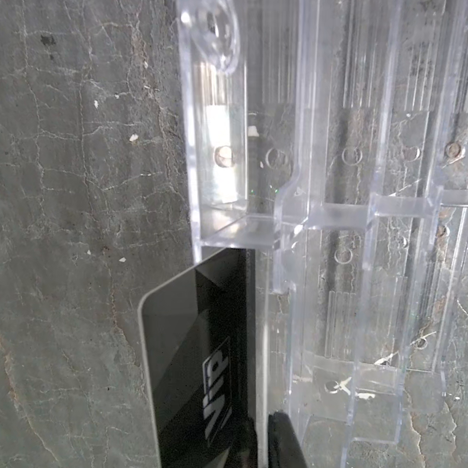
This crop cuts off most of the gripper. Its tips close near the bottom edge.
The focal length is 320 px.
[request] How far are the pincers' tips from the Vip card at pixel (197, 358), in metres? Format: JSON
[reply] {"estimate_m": 0.030}
